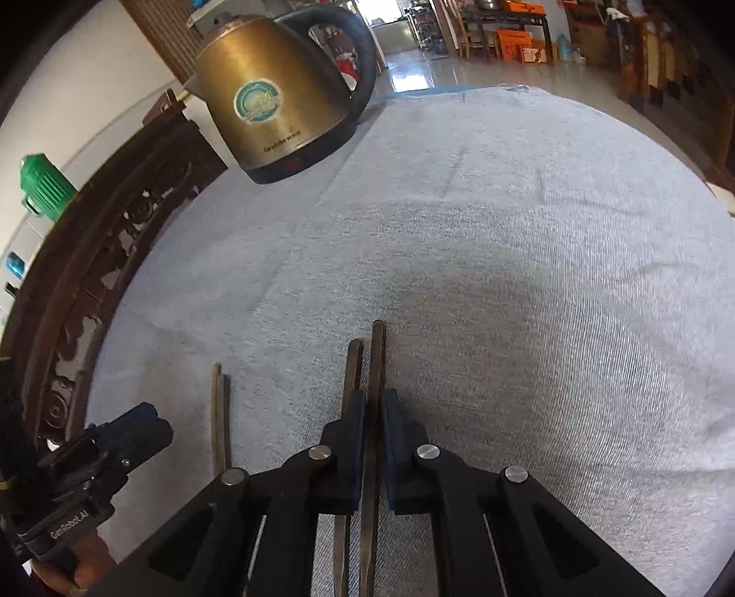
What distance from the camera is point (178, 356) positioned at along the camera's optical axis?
194mm

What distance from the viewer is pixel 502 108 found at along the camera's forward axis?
0.704ft

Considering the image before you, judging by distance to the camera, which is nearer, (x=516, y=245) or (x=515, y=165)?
(x=516, y=245)

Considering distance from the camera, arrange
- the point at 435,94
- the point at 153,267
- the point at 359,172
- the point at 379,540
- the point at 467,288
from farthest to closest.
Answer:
the point at 153,267, the point at 435,94, the point at 359,172, the point at 467,288, the point at 379,540

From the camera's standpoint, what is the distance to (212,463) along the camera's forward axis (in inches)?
5.37

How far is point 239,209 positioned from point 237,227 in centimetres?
3.9

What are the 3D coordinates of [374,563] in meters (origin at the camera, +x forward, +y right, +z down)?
(0.088, 0.001, 0.102)

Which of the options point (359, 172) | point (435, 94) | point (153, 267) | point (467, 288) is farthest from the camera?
point (153, 267)

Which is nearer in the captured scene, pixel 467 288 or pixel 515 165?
pixel 467 288

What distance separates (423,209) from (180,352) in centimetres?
21.8

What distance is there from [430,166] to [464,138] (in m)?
0.054

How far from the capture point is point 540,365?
0.348 ft

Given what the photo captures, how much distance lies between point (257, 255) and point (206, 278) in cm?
6.4

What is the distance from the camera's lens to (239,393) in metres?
0.154

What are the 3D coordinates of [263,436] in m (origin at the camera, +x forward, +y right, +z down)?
(0.135, -0.058, 0.060)

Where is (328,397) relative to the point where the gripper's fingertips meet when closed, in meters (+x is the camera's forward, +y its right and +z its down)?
(0.005, -0.023, -0.001)

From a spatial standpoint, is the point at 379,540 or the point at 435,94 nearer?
the point at 379,540

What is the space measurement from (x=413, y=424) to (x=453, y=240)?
10.6cm

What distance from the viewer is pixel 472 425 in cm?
10.6

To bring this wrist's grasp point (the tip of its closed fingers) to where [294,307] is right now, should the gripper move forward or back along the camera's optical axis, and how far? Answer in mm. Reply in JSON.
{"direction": "forward", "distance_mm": 40}

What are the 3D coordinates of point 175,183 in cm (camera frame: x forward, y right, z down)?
(46.5, -44.6, -31.9)

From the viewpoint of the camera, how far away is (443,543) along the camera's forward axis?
0.048 m

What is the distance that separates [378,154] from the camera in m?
0.226

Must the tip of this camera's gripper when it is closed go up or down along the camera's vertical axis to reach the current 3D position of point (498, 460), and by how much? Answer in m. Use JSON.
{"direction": "down", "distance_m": 0.018}

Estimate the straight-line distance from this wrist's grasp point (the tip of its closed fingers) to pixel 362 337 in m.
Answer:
0.033

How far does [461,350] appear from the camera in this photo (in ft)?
0.401

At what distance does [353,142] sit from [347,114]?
0.125 ft
